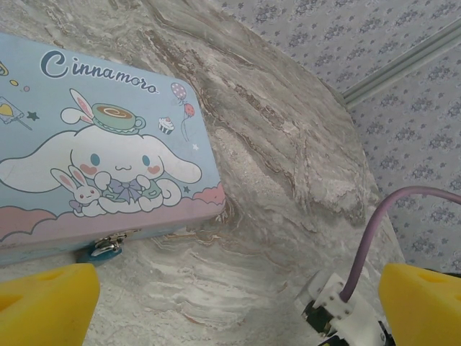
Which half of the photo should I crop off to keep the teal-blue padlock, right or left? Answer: Right
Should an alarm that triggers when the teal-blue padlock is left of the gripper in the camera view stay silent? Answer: No
